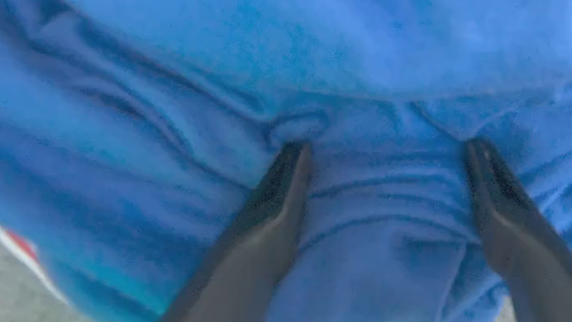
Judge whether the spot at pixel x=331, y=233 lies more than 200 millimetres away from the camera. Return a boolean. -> False
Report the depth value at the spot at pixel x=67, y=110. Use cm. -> Roughly 10.5 centimetres.
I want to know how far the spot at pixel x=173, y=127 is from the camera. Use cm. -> I'd estimate 10.5 centimetres.
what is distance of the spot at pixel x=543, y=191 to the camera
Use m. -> Looks like 0.089 metres.
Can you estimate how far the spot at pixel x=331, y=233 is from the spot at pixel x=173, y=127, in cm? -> 4.6 centimetres or so.
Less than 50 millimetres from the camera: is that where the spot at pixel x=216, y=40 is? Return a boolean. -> False
